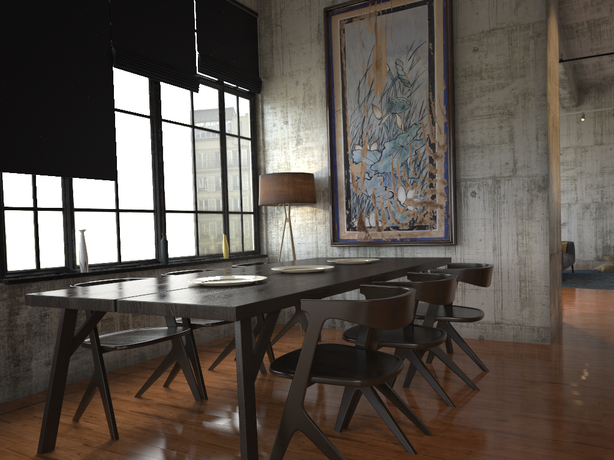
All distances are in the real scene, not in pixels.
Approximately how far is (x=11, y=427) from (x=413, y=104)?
5235 millimetres

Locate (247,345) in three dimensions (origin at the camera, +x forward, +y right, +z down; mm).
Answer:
(2656, -295, 491)

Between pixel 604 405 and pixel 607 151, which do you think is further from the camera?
pixel 607 151

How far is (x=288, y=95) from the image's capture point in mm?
7347

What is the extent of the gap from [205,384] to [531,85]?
4607 mm

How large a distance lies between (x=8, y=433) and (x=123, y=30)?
3.94m

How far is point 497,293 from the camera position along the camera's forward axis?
607cm

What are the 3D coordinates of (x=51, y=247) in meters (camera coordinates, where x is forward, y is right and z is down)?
(4.83, -2.32, 0.00)

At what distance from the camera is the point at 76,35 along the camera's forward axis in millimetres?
4974

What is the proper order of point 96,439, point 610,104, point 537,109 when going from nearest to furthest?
point 96,439
point 537,109
point 610,104

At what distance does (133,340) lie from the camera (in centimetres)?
374

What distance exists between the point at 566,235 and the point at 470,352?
494 inches

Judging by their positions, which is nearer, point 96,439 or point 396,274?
point 96,439

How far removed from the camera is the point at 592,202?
15379mm

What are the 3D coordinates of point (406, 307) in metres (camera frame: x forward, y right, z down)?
(2.78, 0.52, 0.32)

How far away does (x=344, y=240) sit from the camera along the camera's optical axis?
22.8ft

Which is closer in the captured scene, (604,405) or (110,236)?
(604,405)

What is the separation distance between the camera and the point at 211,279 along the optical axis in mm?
3704

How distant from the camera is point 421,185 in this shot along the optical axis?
6.40 m

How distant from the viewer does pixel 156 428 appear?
144 inches

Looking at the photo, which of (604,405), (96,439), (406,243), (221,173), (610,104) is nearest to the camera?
(96,439)

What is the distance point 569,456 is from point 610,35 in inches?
439

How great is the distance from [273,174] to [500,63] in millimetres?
2910
